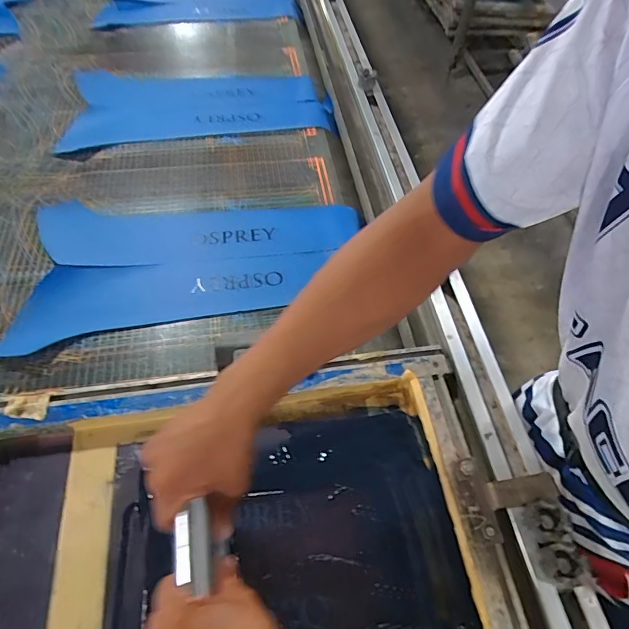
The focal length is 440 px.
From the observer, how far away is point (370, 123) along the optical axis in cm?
75.0

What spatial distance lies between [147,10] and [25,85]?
0.38m

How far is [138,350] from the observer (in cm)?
53.6

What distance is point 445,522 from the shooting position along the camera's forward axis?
43.9 cm

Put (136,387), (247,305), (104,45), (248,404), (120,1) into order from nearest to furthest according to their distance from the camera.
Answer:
(248,404), (136,387), (247,305), (104,45), (120,1)

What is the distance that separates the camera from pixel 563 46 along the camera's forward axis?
0.23 metres

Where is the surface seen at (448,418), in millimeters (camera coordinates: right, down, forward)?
(146, 114, 478)

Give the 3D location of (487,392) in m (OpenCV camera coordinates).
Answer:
(0.205, 0.093, 0.519)

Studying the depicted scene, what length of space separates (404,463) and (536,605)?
6.40 inches

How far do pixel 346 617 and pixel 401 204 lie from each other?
1.183 feet

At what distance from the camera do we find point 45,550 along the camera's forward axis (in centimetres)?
40.8

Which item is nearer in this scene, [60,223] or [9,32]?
[60,223]

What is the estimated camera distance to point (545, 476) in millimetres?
424

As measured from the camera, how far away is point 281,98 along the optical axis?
83.0 centimetres

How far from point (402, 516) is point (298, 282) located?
0.31 meters

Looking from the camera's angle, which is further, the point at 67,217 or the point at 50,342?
the point at 67,217

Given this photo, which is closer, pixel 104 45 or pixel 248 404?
pixel 248 404

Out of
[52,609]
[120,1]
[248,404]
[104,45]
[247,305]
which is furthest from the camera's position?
[120,1]

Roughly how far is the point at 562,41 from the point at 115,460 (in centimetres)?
50.5

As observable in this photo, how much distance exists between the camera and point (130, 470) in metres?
0.46

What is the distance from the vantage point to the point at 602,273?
0.27 meters

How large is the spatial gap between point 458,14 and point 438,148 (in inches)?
19.42

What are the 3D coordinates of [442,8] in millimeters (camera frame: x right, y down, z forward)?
(528, -1265, 1808)
